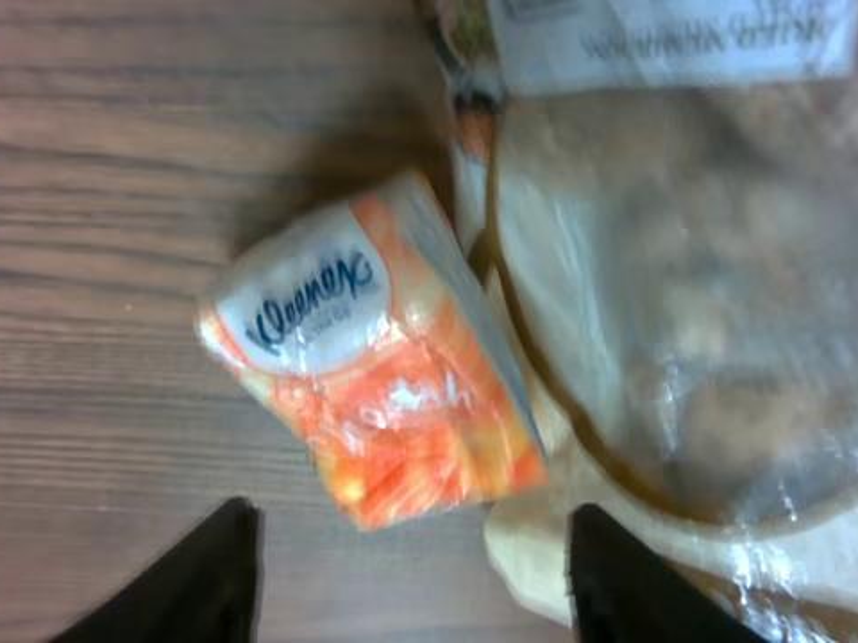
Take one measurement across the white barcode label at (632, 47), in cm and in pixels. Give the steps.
Real size ≈ 4.6 cm
Edge pixels: (499, 47), (853, 47)
Size in pixels = 853 - 499 = 354 px
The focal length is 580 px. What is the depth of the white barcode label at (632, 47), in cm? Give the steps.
Depth = focal length · real size / size in pixels = 580 · 4.6 / 354 = 7.5 cm
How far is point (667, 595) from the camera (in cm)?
6.4
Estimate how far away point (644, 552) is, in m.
0.074
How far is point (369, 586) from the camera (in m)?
0.193
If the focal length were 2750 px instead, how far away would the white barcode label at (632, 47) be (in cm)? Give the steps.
Depth = focal length · real size / size in pixels = 2750 · 4.6 / 354 = 35.7 cm
